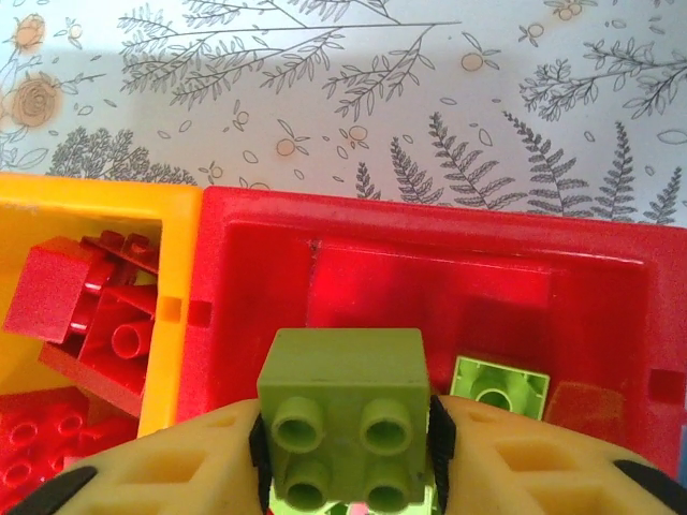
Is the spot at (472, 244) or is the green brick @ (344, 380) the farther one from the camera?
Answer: spot at (472, 244)
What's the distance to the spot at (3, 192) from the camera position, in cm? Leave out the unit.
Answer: 12.8
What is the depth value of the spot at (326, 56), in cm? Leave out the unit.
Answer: 19.1
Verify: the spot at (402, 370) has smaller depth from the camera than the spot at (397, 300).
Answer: yes
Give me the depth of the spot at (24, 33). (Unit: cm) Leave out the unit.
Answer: 22.7
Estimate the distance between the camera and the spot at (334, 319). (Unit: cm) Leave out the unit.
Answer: 18.1
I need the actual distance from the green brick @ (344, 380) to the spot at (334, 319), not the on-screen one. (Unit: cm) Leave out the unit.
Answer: 10.0
